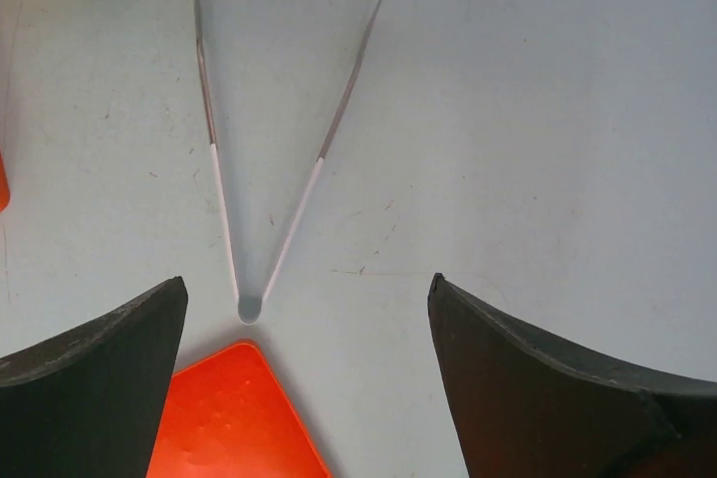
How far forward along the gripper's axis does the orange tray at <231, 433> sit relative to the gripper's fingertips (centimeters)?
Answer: 1.6 cm.
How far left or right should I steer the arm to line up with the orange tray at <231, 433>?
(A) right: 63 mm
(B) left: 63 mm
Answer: (B) left: 63 mm
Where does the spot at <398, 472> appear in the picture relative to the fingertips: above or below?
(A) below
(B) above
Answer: (A) below
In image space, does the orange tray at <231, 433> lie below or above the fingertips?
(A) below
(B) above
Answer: (A) below
